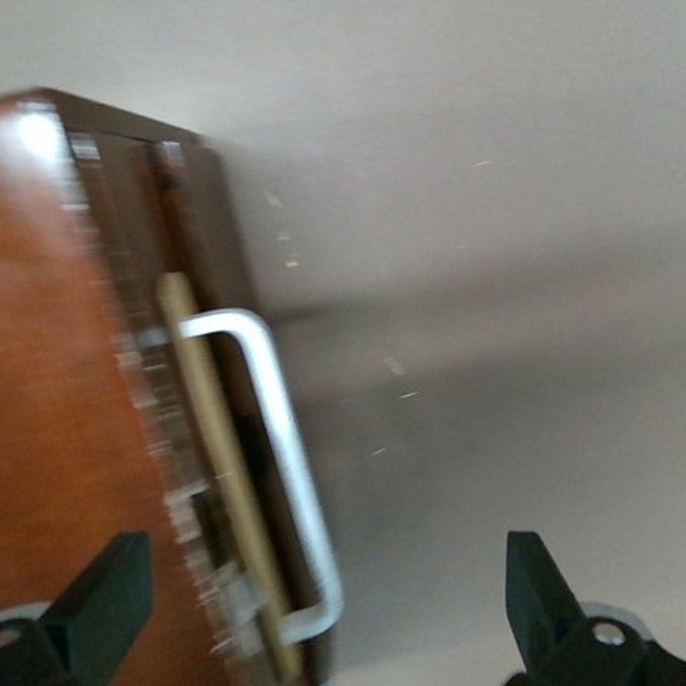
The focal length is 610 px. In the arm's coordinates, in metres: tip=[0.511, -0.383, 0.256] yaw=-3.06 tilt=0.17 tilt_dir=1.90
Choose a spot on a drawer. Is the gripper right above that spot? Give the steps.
Drawer: at (199, 451)
Spot straight below the gripper: (335, 313)
Gap right in the image ≈ -0.053 m
Gap up in the image ≈ -0.010 m
Image right, in the arm's axes = (cos(yaw), sin(yaw)) = (cos(-3.06), sin(-3.06)) = (-0.997, -0.082)
Image up, in the arm's axes = (-sin(yaw), cos(yaw)) = (0.082, -0.997)
Move = gap right × image right + gap up × image up = -0.053 × (-0.997, -0.082) + (-0.010) × (0.082, -0.997) = (0.052, 0.014) m
Goal = tip + move = (0.511, -0.383) + (0.052, 0.014) = (0.563, -0.369) m
Distance to move = √(0.052² + 0.014²) = 0.054 m
Lined up (within 0.02 m)? 0.054 ≥ 0.02, so no
